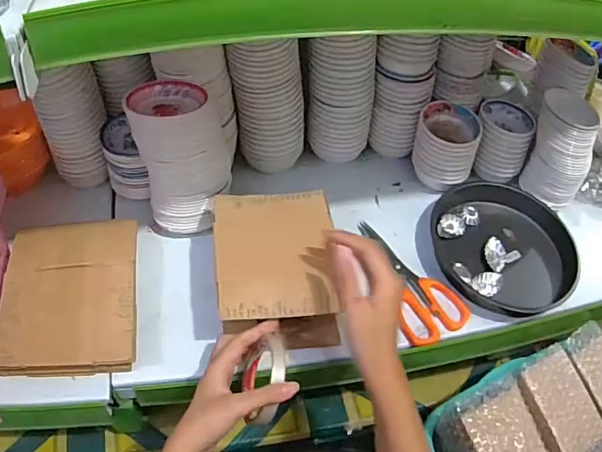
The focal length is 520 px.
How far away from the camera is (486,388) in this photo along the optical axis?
0.541 m

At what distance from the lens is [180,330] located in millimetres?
559

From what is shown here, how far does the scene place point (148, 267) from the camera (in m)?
0.617

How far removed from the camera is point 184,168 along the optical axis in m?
0.584

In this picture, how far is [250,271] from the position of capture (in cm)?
52.5

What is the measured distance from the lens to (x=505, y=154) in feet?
2.318

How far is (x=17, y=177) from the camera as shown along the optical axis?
0.605 metres

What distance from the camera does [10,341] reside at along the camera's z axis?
1.570 feet
